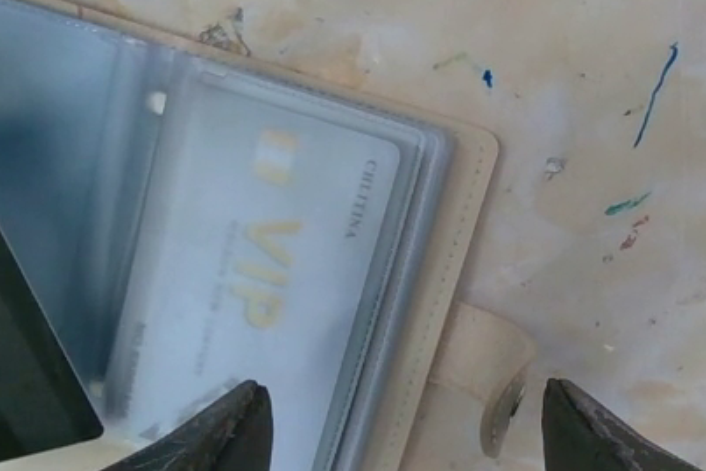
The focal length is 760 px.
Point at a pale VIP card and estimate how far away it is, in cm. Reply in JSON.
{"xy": [274, 181], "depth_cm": 17.0}
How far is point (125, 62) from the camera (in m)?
0.17
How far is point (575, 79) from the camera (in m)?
0.17
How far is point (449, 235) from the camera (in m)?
0.18
